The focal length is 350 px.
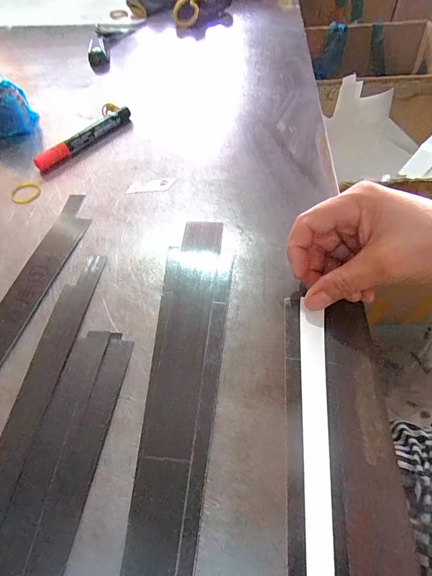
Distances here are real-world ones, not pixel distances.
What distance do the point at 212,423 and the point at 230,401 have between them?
0.058ft

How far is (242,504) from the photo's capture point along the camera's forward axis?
18.6 centimetres

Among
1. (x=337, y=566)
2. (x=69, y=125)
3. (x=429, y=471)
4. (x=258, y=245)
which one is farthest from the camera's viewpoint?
(x=69, y=125)

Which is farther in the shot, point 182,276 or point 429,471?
point 429,471

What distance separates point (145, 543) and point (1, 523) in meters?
0.080

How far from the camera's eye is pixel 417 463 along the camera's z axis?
1.140ft

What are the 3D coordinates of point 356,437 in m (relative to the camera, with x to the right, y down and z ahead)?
(0.083, 0.088, 0.204)

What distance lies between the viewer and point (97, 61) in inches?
22.12

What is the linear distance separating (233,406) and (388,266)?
0.130 m

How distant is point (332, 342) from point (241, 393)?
73 millimetres

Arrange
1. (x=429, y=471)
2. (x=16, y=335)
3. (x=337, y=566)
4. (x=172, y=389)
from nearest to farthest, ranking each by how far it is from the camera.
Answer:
1. (x=337, y=566)
2. (x=172, y=389)
3. (x=16, y=335)
4. (x=429, y=471)

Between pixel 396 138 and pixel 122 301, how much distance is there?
122.4 centimetres

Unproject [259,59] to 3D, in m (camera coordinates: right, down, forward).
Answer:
(0.069, -0.364, 0.553)

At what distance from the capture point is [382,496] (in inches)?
7.27

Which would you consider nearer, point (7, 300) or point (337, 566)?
point (337, 566)

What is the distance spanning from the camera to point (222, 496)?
18.9 cm

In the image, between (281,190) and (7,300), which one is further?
(281,190)

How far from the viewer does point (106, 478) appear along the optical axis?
197mm

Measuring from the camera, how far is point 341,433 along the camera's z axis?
0.675 ft

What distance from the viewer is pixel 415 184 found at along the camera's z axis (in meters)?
0.721

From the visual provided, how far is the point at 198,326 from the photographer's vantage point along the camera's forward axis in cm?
25.1

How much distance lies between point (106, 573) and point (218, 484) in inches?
2.66

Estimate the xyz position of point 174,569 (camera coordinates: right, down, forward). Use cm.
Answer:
(-2.1, 13.9, 17.2)
